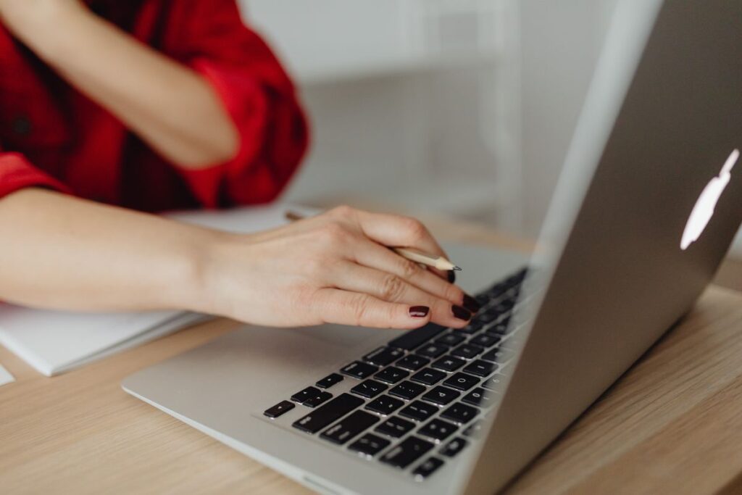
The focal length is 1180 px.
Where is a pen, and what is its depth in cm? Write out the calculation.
Location: (405, 252)
Endpoints: (286, 214), (460, 269)
Apparent size = sqrt((460 - 286)^2 + (269 - 214)^2) = 182 px
Actual size: about 13.7 cm
Depth = focal length * actual size / apparent size = 1180 * 13.7 / 182 = 88.8 cm
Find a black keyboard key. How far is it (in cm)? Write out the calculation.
Location: (328, 413)
Endpoints: (295, 427), (359, 397)
Apparent size = sqrt((359 - 295)^2 + (427 - 397)^2) = 71 px
Actual size: about 4.7 cm
Depth = focal length * actual size / apparent size = 1180 * 4.7 / 71 = 78.1 cm
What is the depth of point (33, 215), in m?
0.95
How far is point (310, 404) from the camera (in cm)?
79.9
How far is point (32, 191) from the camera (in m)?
0.97
